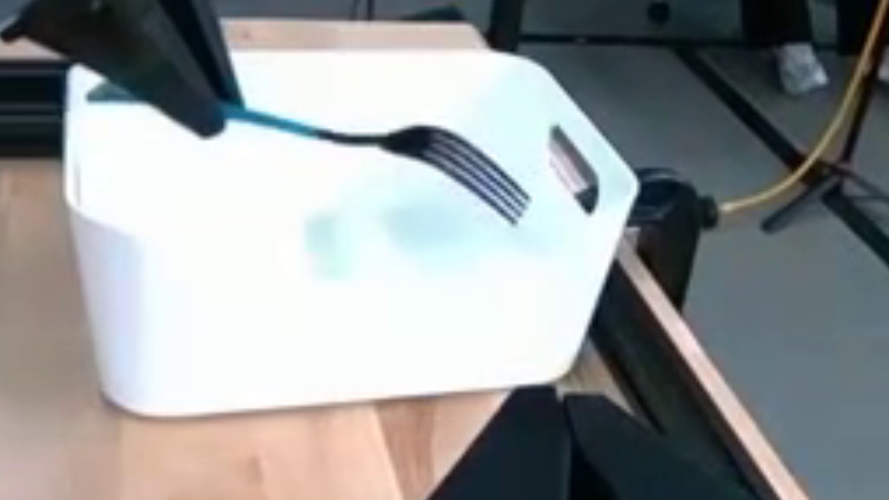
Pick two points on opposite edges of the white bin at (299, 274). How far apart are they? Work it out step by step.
Real size ≈ 18.6 cm
Edge pixels: (79, 246), (630, 197)
Size in the image = √((630 - 79)² + (246 - 197)²) = 553 px
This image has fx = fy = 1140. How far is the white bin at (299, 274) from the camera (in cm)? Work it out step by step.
Distance from the camera = focal length · real size / size in the image = 1140 · 18.6 / 553 = 38.3 cm
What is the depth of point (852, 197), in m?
2.57
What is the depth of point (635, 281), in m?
0.48
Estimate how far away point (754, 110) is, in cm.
290.9
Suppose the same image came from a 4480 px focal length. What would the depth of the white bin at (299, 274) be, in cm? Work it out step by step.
Distance from the camera = focal length · real size / size in the image = 4480 · 18.6 / 553 = 150.7 cm
